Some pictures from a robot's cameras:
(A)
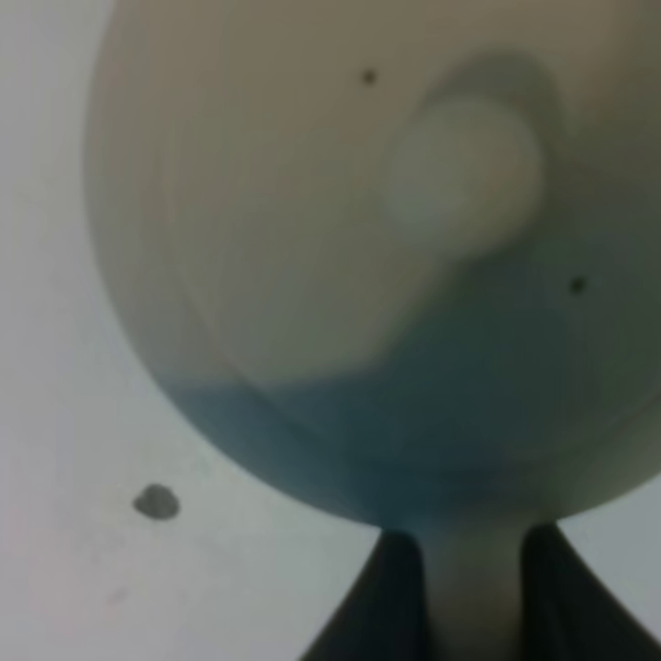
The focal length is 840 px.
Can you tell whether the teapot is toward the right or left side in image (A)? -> Right.
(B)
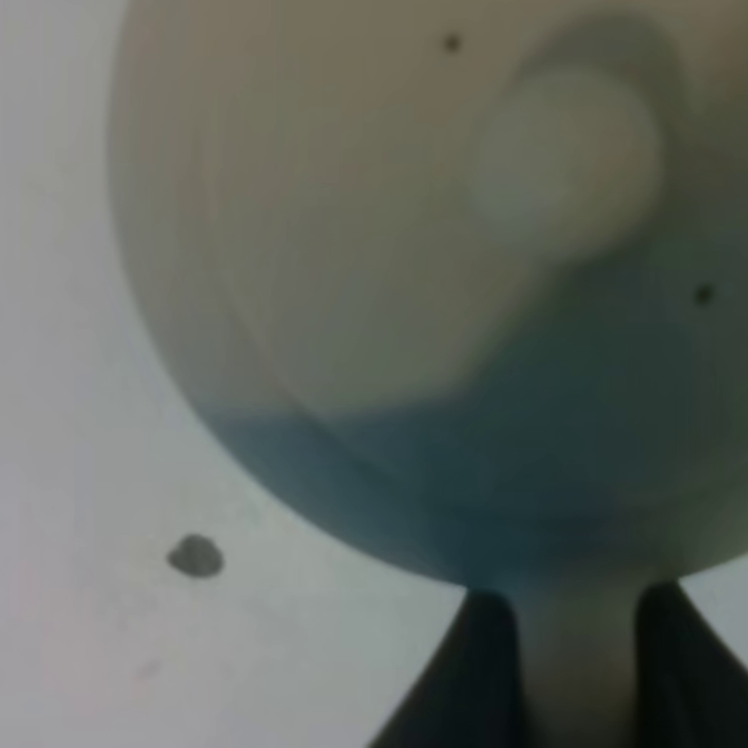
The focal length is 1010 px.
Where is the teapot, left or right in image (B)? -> Right.
